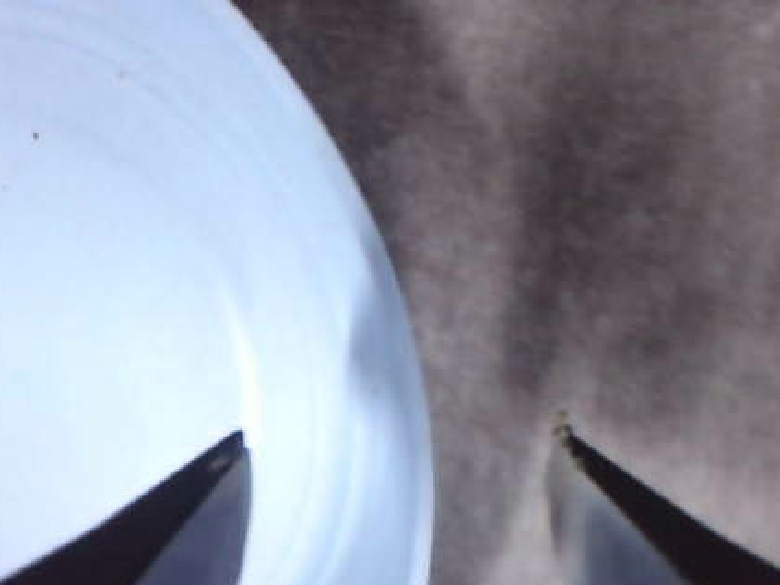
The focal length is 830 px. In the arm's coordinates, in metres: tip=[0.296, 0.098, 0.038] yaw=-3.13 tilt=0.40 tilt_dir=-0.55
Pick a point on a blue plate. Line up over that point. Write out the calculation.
Blue plate: at (34, 220)
Where the gripper would land: (418, 479)
Gap right in the picture ~ -0.083 m
Gap up in the picture ~ 0.036 m
Picture right, in the arm's axes = (cos(yaw), sin(yaw)) = (cos(-3.13), sin(-3.13)) = (-1.000, -0.012)
Picture up, in the arm's axes = (-sin(yaw), cos(yaw)) = (0.012, -1.000)
Move = gap right * picture right + gap up * picture up = -0.083 * (-1.000, -0.012) + 0.036 * (0.012, -1.000) = (0.083, -0.035) m
Goal = tip + move = (0.296, 0.098) + (0.083, -0.035) = (0.379, 0.063) m
Length of the move = sqrt(0.083**2 + (-0.035)**2) = 0.090 m
Lined up already (within 0.02 m)? 0.090 >= 0.02, so no
